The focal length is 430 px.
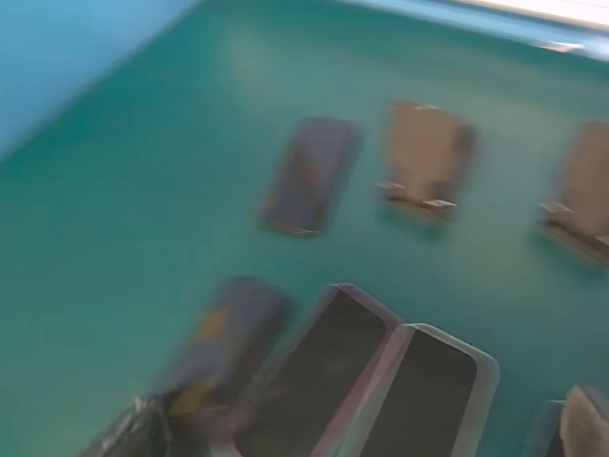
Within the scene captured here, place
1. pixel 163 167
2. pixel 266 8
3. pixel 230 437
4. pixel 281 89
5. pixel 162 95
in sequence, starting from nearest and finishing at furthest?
pixel 230 437 → pixel 163 167 → pixel 281 89 → pixel 162 95 → pixel 266 8

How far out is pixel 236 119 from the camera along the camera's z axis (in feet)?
1.92

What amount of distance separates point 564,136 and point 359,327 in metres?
0.31

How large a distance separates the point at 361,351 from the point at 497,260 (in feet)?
0.49

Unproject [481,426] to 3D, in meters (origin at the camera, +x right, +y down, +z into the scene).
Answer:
(0.133, 0.136, 0.325)

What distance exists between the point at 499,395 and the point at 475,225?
151 mm

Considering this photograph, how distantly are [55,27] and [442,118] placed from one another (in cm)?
56.8

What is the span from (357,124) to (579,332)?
321mm

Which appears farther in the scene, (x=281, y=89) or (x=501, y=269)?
(x=281, y=89)

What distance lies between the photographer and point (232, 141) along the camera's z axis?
56.0 cm

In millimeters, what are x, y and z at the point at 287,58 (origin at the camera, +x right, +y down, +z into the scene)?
(-24, -242, 644)

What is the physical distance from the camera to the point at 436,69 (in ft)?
1.85

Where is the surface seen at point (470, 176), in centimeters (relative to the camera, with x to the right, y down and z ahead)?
(18.2, -5.3, 45.2)

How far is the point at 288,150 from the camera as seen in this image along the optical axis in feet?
1.75

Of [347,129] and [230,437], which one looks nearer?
[230,437]

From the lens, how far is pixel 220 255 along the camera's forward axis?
0.47 metres

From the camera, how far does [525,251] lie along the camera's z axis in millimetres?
392

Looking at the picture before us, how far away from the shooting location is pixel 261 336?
1.325 feet

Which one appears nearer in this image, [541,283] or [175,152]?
[541,283]

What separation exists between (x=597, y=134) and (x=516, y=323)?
159 millimetres

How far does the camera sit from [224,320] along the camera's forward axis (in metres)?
0.42

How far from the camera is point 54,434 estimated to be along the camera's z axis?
0.40 m

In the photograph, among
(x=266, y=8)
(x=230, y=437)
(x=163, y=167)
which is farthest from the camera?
(x=266, y=8)
